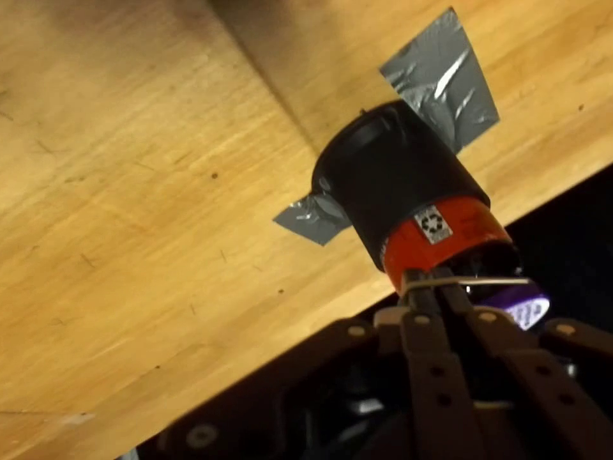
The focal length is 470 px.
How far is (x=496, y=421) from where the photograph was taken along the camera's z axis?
0.291ft

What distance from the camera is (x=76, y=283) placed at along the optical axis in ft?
0.986

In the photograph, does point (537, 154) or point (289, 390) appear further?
point (537, 154)

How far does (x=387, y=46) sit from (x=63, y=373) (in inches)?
13.48

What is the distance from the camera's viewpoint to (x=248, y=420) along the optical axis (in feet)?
0.296

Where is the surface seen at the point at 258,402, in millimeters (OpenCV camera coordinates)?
(-9, 34, 95)

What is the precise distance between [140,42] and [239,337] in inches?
12.68

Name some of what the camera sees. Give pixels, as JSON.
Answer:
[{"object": "thin pale rubber band", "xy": [487, 281]}]

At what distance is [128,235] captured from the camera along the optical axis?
0.284 m

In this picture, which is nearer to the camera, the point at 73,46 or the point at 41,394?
the point at 73,46

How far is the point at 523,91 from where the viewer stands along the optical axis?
1.059ft

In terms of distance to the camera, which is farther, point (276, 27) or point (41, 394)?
point (41, 394)

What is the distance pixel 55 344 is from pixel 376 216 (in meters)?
0.248

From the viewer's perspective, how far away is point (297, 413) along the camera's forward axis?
0.100m

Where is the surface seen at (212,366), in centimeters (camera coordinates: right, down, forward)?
(-9.6, 14.1, 49.1)

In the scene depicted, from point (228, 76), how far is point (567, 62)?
0.794 ft

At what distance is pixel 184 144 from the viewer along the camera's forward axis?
24.5 cm

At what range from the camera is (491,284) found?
227 millimetres
